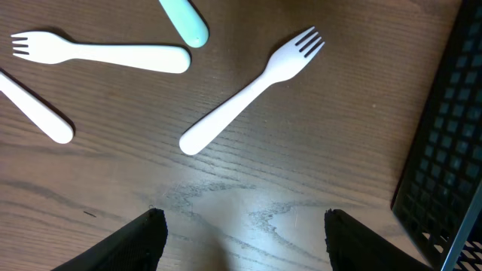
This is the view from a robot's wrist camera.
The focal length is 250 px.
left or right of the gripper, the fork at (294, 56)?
right

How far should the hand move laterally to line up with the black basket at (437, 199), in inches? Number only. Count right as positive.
6

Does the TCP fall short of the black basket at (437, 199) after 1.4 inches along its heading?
yes

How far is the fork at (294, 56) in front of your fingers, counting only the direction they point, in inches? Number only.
6

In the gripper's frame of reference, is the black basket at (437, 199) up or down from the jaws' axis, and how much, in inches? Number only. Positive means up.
-2

